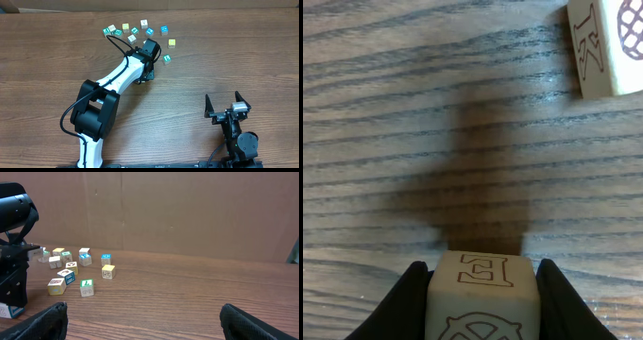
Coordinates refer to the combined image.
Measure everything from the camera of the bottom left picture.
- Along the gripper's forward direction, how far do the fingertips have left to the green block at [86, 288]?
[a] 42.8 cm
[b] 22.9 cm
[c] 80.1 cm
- [b] 22.9 cm
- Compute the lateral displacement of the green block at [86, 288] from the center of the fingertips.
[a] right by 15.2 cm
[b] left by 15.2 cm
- [b] left by 15.2 cm
